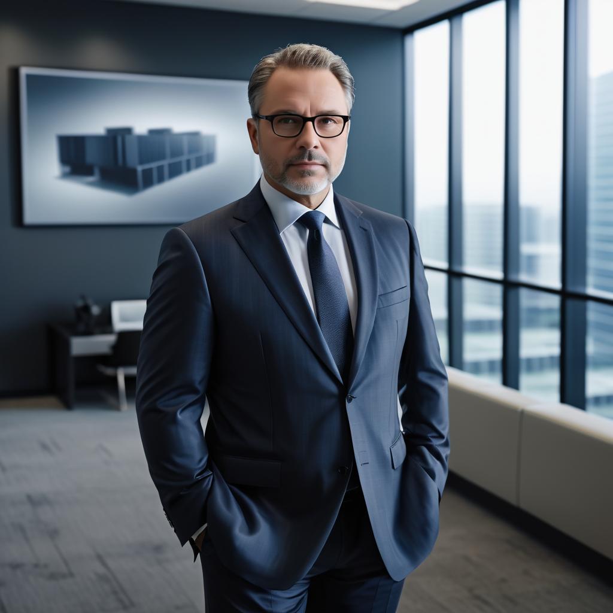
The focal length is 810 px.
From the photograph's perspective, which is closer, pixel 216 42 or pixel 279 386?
pixel 279 386

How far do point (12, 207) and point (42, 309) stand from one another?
0.86 metres

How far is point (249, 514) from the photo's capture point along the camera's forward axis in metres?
1.57

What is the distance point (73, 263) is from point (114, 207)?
58 centimetres

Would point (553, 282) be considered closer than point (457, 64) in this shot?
Yes

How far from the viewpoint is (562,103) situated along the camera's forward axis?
531cm

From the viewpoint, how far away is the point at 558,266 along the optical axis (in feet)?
18.1

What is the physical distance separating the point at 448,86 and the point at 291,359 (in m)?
5.73

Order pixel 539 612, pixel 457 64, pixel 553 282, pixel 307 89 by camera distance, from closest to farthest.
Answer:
pixel 307 89
pixel 539 612
pixel 553 282
pixel 457 64

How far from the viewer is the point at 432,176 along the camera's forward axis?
7188 millimetres

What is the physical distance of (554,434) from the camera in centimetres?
335

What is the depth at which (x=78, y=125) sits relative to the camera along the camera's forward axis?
257 inches

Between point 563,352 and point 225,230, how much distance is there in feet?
13.9

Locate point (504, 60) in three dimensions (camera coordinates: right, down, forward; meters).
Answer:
(1.47, -1.82, 5.98)

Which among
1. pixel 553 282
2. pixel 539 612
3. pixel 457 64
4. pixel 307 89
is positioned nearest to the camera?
pixel 307 89

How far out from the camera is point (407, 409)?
5.96 ft

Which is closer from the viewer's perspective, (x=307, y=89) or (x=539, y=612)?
(x=307, y=89)

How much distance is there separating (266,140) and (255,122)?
0.25 ft

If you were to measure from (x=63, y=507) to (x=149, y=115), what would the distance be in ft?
12.3

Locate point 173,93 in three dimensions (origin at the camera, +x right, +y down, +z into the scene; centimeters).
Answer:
(-112, -180, 682)

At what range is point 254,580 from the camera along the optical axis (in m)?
1.54

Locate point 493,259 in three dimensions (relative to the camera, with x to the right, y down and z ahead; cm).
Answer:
(145, -36, 626)

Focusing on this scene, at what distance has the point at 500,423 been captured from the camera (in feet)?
12.2
